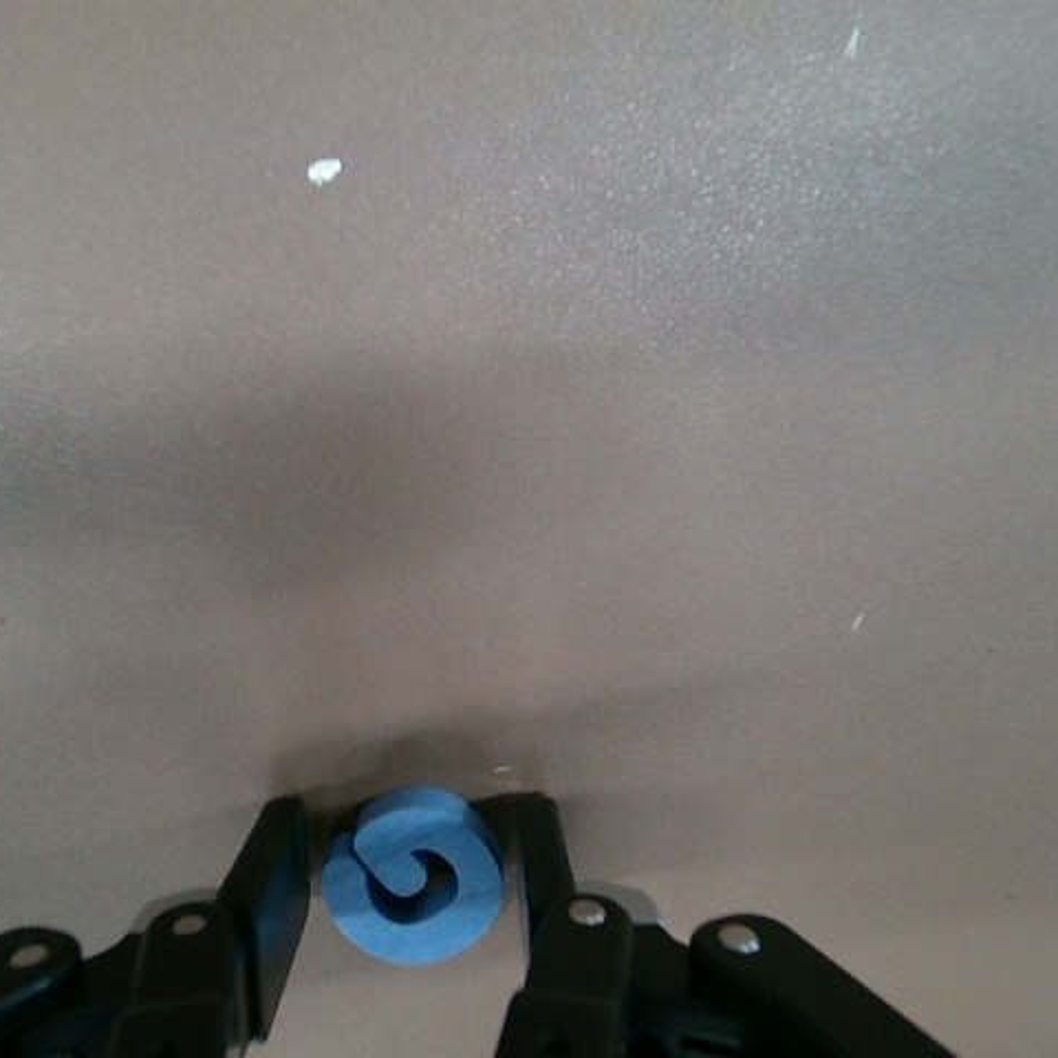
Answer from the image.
**I'm curious how wide the round blue letter is.
a) 3.2 centimeters
b) 6.9 centimeters**
a) 3.2 centimeters

